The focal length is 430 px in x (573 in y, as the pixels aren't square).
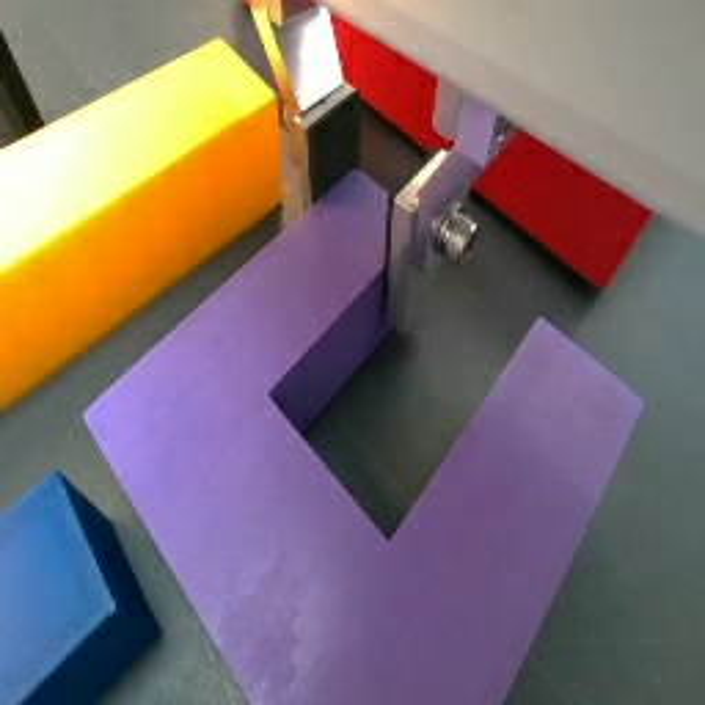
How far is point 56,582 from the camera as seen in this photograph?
0.289 feet

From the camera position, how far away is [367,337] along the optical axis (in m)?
0.150

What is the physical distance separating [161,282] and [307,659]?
4.37 inches

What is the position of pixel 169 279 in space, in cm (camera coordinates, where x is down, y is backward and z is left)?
(-2.0, -15.7, 6.4)

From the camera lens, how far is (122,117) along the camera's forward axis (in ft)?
0.463

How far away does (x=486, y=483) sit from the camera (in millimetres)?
108

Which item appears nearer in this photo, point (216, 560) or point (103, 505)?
point (216, 560)

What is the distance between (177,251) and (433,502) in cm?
10.9

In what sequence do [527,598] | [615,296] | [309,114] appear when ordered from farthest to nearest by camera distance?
[615,296], [309,114], [527,598]

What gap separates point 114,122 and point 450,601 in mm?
147

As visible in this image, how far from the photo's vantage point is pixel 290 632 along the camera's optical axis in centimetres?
9.1

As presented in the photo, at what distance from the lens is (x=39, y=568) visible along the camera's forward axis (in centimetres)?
8.9

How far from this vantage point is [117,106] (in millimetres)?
144

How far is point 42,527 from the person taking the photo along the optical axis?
0.304 ft

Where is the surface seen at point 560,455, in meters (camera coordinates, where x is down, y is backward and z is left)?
(0.020, -0.112, -0.057)

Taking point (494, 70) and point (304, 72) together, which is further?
point (304, 72)

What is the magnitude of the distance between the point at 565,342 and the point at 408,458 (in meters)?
0.054

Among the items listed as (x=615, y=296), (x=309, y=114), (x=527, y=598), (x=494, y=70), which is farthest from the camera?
(x=615, y=296)

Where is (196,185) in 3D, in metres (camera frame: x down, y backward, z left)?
(-0.042, -0.145, 0.050)

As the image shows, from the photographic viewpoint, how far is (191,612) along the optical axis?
11.4cm

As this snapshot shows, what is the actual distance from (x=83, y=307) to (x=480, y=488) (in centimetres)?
12.7

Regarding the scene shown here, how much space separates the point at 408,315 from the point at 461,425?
0.109 feet

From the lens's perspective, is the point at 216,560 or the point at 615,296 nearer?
the point at 216,560
